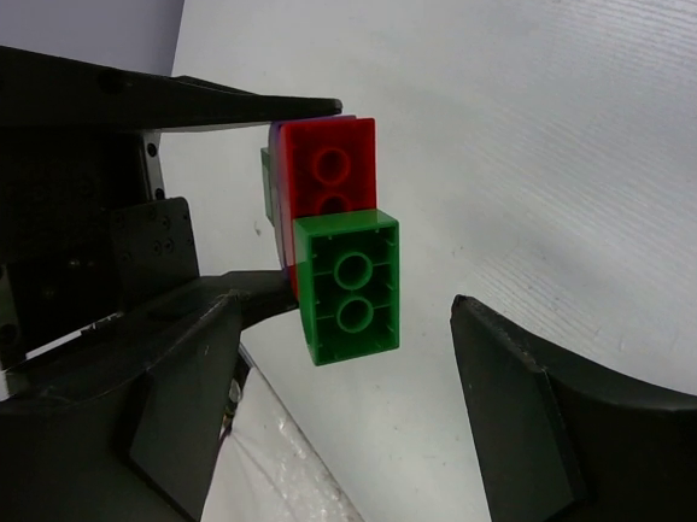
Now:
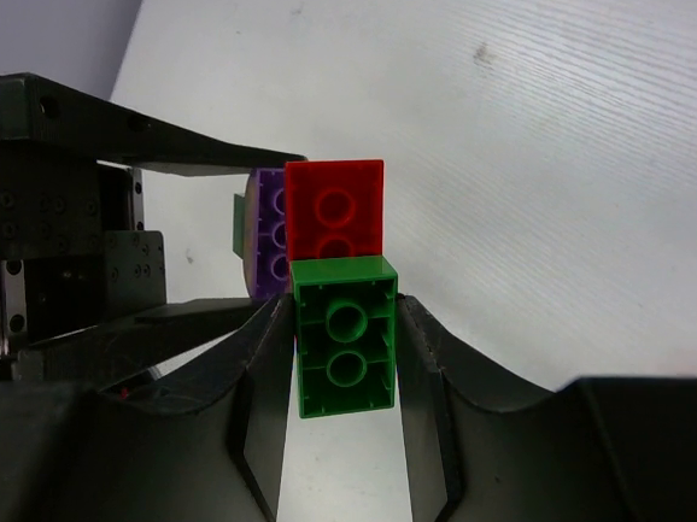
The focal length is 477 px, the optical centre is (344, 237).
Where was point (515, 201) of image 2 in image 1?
[602, 147]
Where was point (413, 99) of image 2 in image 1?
[474, 39]
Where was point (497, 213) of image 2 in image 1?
[580, 162]
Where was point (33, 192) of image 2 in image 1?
moved
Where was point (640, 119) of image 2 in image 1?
out of view
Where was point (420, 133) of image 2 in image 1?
[485, 77]
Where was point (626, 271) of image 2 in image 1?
out of view
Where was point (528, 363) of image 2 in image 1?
[623, 331]
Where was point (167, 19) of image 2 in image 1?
out of view
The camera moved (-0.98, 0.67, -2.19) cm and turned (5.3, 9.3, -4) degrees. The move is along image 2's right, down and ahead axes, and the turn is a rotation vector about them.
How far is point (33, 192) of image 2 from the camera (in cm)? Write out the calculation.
Match in image 1: it moved, so can't triangulate
Depth by eye ≈ 16.4 cm
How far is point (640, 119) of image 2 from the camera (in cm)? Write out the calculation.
Match in image 1: out of view, so can't triangulate
Depth by eye ≈ 26.0 cm
